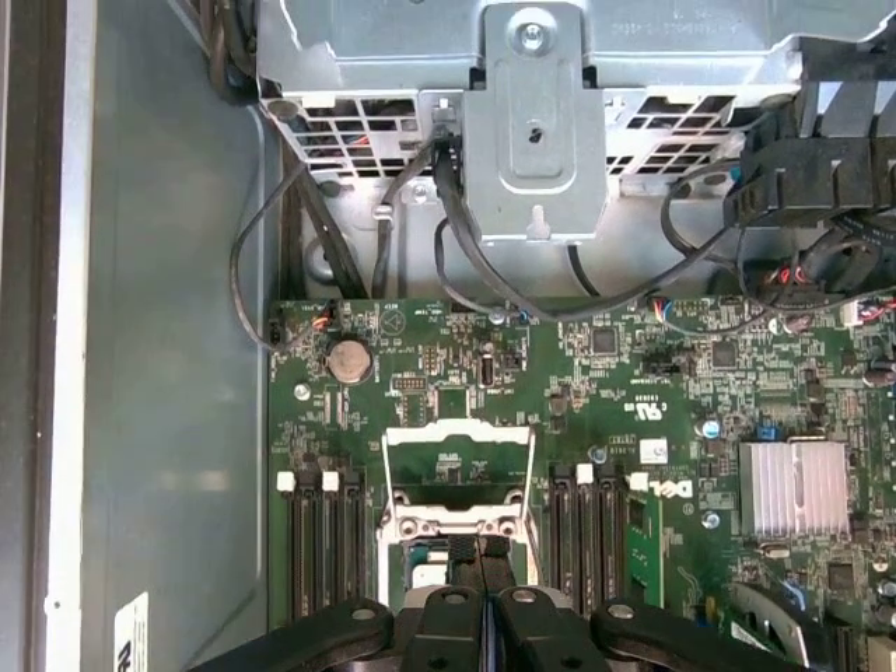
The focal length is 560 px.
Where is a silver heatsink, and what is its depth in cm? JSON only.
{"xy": [794, 493], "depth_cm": 25.3}
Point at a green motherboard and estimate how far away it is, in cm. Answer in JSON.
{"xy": [654, 426], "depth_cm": 26.6}
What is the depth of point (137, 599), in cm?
15.9
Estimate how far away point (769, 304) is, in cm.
25.5
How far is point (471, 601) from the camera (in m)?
0.109
